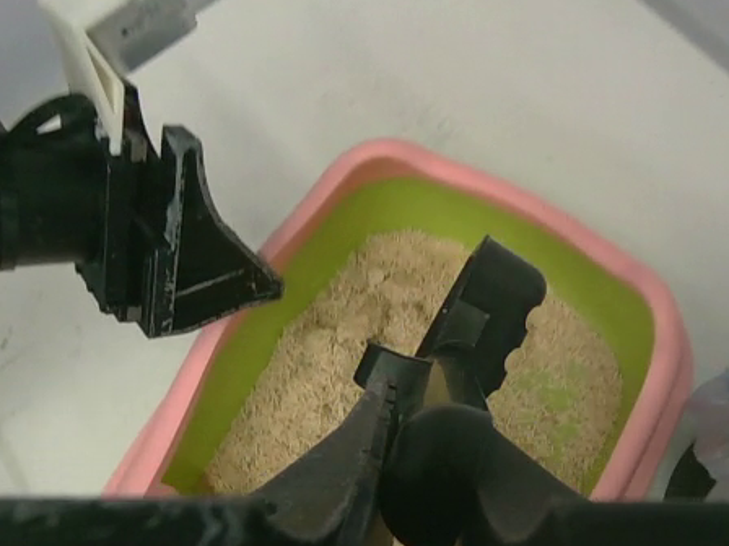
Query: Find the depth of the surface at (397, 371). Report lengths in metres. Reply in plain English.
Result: The z-distance from the camera to the surface at (397, 371) is 0.153 m.
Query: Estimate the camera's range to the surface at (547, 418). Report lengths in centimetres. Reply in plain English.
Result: In camera coordinates, the surface at (547, 418) has a depth of 44.8 cm.
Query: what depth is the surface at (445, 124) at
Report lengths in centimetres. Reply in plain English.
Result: Relative to the camera, the surface at (445, 124) sits at a depth of 56.4 cm.
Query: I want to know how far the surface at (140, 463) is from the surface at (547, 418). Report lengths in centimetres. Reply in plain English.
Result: In the real scene, the surface at (140, 463) and the surface at (547, 418) are separated by 27.5 cm, point to point.
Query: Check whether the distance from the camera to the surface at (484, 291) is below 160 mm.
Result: nope
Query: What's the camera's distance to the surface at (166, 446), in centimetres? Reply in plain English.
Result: The surface at (166, 446) has a depth from the camera of 38.1 cm.
